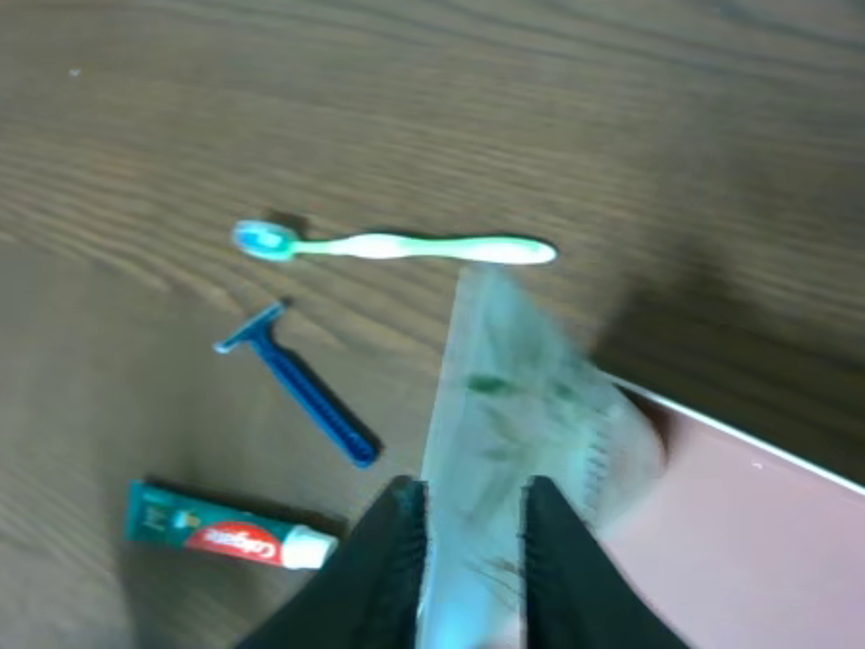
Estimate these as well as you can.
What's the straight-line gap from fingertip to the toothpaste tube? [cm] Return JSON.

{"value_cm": 32.1}

